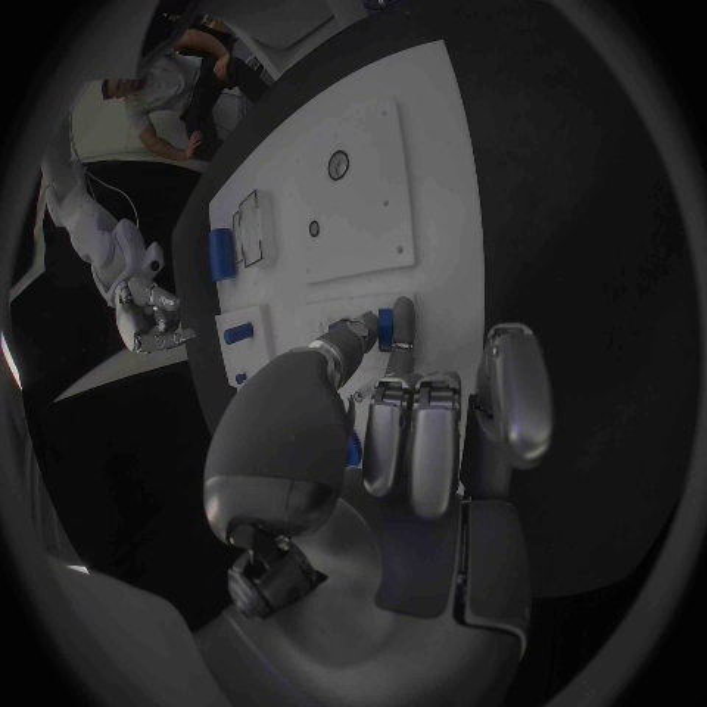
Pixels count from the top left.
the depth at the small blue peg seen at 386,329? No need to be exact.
about 13 centimetres

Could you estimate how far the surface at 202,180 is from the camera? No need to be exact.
about 28 centimetres

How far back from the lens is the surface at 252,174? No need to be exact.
about 20 centimetres

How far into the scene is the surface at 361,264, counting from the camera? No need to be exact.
about 15 centimetres

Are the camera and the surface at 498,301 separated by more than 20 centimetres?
nope

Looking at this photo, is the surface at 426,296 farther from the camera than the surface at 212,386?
nope

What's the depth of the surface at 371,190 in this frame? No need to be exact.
about 13 centimetres

